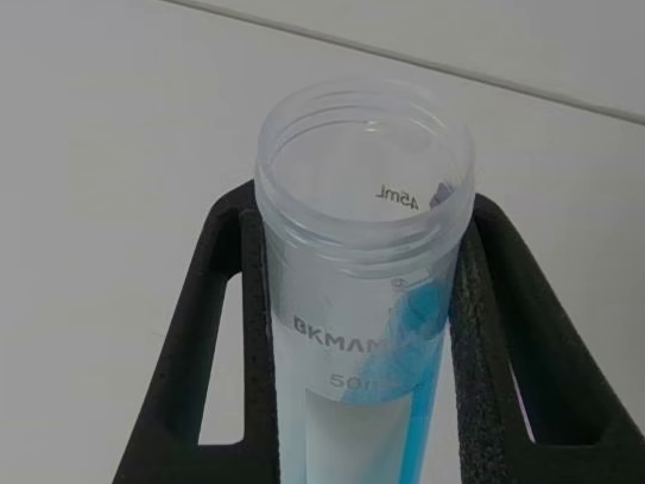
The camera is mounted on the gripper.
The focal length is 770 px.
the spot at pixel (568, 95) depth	41.9 cm
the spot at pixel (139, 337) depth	35.0 cm
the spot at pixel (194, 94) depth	38.3 cm
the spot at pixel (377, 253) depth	10.7 cm
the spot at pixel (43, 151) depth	36.3 cm
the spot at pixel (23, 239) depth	35.2 cm
